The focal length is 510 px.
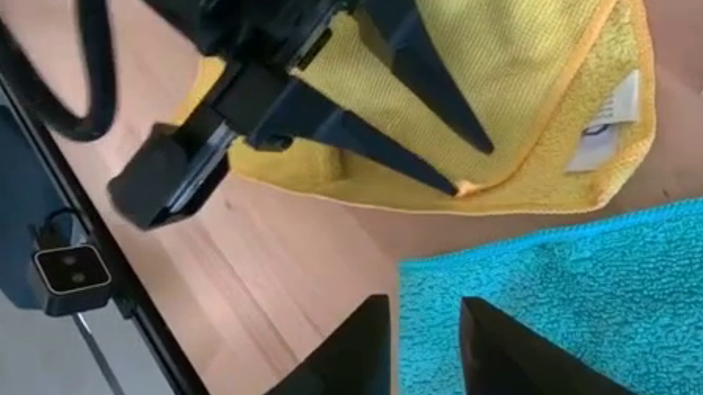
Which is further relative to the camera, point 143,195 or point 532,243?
point 532,243

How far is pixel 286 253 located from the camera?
12.00 inches

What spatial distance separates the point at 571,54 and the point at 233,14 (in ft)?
0.407

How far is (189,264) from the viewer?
36.6 centimetres

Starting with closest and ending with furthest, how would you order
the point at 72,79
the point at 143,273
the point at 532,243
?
the point at 532,243 < the point at 143,273 < the point at 72,79

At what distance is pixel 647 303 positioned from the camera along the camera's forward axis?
0.184 meters

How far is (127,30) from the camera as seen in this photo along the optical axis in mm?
397

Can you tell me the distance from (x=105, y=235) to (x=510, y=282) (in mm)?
350

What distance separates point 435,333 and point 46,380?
277.9cm

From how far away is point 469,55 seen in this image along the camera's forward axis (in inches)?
8.92

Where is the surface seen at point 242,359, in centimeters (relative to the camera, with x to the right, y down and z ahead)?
(-7.1, 10.6, 33.5)

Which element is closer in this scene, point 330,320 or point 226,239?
point 330,320

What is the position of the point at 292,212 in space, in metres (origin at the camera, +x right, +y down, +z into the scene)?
(-0.033, 0.009, 0.300)

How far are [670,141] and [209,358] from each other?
1.009 ft

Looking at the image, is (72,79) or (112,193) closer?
(112,193)

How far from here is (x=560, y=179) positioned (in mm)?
196

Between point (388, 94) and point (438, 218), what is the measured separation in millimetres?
66

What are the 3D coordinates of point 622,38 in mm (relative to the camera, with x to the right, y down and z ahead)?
(99, -58, 185)

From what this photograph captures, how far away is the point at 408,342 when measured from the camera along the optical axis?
248 mm

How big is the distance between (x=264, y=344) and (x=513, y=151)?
0.650ft

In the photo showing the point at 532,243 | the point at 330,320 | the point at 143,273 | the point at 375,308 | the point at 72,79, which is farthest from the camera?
the point at 72,79

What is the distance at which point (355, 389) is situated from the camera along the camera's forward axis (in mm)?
64

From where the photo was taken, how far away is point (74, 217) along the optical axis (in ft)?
1.498
